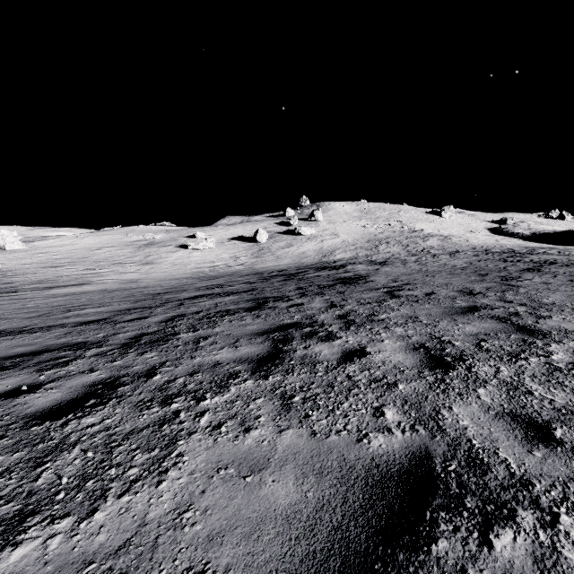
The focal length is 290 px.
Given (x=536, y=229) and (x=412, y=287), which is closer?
(x=412, y=287)

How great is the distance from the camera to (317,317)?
6.31 metres

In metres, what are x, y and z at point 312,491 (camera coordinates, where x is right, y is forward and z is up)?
(0.15, 1.72, -1.22)

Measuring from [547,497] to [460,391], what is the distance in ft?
4.03

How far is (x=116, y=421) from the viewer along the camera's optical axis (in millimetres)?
2578

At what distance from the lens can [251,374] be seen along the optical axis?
3469 millimetres

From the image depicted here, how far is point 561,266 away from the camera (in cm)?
1366

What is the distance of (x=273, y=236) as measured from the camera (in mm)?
46875

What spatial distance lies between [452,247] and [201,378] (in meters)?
35.2

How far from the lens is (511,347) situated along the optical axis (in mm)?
3887

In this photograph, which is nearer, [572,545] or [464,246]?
[572,545]

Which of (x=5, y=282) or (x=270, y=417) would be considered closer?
(x=270, y=417)

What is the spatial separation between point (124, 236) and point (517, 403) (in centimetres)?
5293

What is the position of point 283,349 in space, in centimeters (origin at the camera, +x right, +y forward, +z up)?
(-5, 433, -94)

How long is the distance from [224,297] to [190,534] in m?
9.21

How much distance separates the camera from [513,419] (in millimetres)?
2316

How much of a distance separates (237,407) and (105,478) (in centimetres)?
110

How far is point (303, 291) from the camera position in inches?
429

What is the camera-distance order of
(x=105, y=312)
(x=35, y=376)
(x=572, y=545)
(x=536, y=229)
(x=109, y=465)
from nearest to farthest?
(x=572, y=545) < (x=109, y=465) < (x=35, y=376) < (x=105, y=312) < (x=536, y=229)

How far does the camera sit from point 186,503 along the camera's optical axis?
1.68 metres

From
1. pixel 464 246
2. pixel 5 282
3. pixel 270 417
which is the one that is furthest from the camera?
pixel 464 246

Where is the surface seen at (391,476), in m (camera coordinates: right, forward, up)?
(0.66, 1.80, -1.19)

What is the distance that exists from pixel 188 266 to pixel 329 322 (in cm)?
2875
